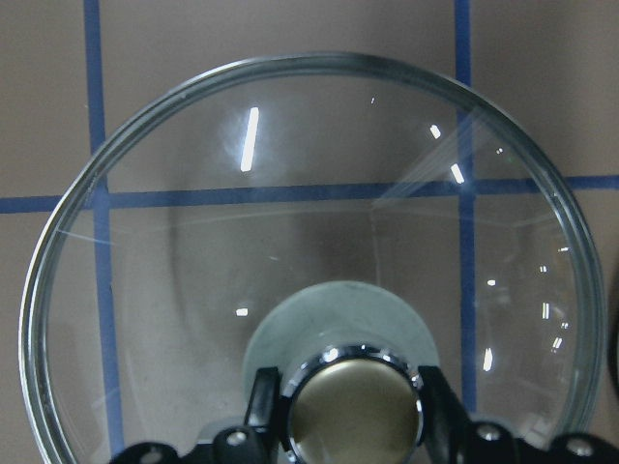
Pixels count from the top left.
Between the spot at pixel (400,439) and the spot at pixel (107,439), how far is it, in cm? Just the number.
24.7
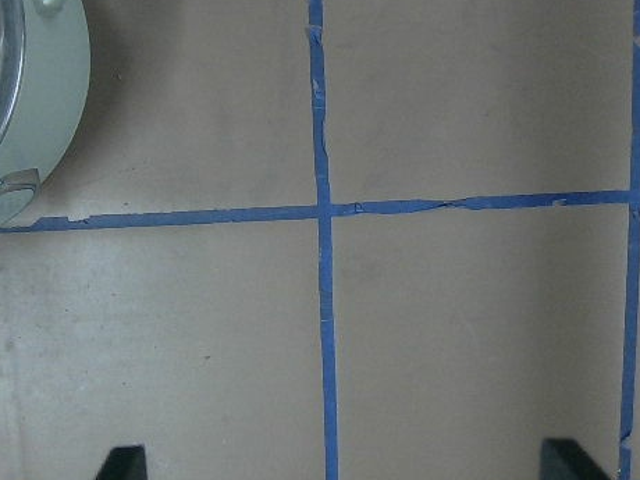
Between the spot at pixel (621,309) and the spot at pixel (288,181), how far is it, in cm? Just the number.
27.8
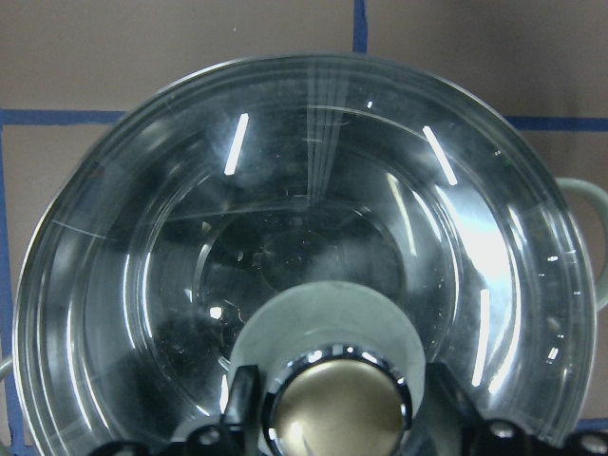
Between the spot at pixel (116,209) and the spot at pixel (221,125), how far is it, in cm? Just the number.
5.9
